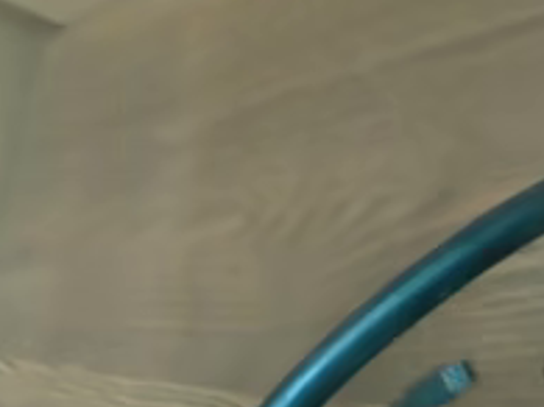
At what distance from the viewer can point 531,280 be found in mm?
443

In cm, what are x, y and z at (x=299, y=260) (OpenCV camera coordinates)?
(1.6, 3.7, 58.2)

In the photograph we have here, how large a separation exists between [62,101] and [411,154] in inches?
21.32

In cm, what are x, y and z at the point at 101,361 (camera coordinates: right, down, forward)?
(-14.3, 13.2, 74.7)

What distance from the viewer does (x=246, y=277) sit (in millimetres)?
620

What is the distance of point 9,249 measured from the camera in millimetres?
969

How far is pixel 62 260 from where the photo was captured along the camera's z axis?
859mm

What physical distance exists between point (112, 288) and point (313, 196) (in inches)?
9.87

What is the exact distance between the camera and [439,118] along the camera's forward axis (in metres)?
0.519

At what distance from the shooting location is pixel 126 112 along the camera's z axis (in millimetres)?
834

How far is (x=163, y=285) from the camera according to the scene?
70.2cm

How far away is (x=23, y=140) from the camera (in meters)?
1.029

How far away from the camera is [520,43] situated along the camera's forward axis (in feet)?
1.601

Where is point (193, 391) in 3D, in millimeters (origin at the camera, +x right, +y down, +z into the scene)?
(-56, 132, 630)
